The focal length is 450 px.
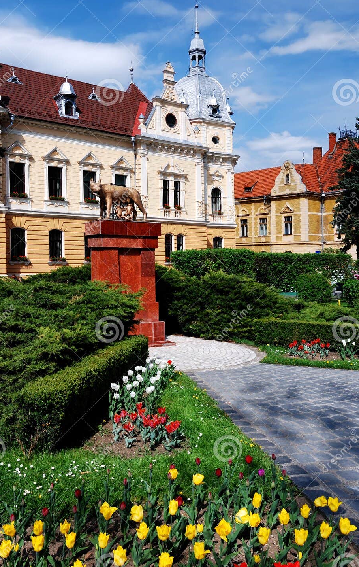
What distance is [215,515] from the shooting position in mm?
3789

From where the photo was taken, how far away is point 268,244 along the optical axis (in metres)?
49.5

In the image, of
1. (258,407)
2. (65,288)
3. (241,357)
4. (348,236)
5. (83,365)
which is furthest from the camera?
(348,236)

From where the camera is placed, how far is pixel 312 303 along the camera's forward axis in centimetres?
1696

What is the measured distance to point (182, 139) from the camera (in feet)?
112

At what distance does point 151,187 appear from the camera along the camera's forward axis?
32687mm

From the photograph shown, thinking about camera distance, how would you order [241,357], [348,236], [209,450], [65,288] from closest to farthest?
[209,450]
[65,288]
[241,357]
[348,236]

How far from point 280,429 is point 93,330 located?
10.5 feet

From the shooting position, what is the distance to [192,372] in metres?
9.98

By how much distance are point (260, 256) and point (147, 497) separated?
25.9 metres

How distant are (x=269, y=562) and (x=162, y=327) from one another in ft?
35.5

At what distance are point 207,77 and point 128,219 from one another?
2980cm

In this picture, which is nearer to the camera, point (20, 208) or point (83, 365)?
point (83, 365)

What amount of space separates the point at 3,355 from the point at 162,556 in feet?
13.6

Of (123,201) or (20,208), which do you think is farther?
(20,208)

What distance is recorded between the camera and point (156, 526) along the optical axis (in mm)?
3536

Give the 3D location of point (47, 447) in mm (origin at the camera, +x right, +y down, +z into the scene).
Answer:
(-1515, 1884, 5160)

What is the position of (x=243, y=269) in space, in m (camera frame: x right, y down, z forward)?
(3.86, -0.83, 27.49)

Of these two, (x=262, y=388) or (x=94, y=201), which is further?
(x=94, y=201)

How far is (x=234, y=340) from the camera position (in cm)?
1480

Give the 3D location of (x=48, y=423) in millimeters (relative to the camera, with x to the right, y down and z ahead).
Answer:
(-1489, 1588, 5084)

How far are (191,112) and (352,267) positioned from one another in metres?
18.3

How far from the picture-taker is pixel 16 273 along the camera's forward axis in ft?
87.7
